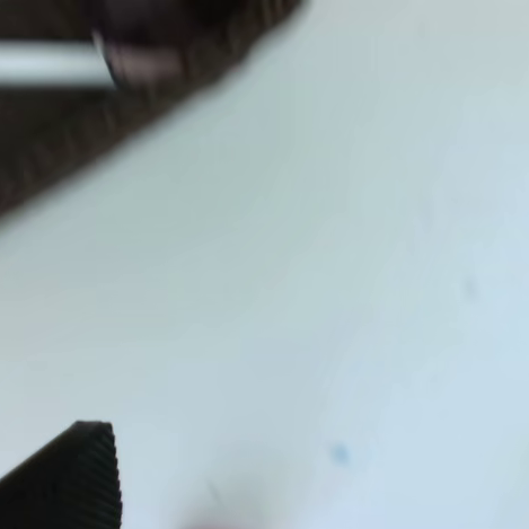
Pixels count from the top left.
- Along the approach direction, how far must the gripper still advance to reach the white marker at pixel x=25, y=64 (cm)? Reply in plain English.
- For the fingertips to be even with the white marker at pixel x=25, y=64, the arm must advance 27 centimetres.
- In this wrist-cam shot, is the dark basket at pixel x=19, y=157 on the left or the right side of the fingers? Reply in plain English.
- To bring the tool in line with the dark basket at pixel x=19, y=157, nudge it left.
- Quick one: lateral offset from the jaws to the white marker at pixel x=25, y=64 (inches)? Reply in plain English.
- The off-center distance of the white marker at pixel x=25, y=64 from the gripper centerline is 6 inches to the left.
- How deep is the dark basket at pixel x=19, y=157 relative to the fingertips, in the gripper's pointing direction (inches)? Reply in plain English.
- The approach-axis offset between the TCP and the dark basket at pixel x=19, y=157 is 10 inches.
